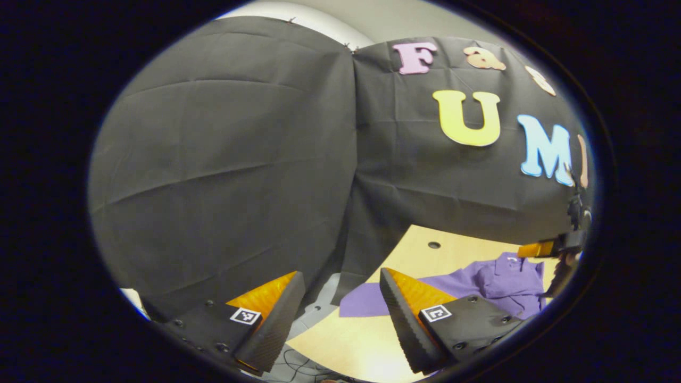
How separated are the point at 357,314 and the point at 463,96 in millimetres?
1159

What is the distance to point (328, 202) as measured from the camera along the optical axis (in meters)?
1.046

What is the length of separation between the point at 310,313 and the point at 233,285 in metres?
0.816

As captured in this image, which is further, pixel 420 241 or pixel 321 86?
pixel 321 86

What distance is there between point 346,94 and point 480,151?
973 millimetres

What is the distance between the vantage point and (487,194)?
1.953 feet

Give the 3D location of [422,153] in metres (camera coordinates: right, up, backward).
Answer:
(0.453, 0.260, -0.834)

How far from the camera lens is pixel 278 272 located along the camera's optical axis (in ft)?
2.550

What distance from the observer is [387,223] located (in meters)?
1.063

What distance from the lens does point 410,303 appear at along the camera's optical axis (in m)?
0.080

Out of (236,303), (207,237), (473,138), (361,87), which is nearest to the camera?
(236,303)

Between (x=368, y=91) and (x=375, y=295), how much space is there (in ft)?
4.356

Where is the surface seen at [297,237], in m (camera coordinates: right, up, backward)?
(-0.231, -0.258, -0.874)

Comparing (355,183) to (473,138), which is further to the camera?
(355,183)

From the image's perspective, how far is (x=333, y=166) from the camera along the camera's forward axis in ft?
3.423

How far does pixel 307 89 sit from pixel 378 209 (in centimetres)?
96.3

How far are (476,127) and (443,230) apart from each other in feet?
2.120

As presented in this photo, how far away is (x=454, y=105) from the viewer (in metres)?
0.635

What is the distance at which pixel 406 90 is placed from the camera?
2.694 feet

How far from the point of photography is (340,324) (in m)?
0.306

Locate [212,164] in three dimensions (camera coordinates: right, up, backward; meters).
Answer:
(-0.477, 0.133, -0.495)

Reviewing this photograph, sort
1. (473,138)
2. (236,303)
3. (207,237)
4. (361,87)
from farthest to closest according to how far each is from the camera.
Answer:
(361,87)
(473,138)
(207,237)
(236,303)
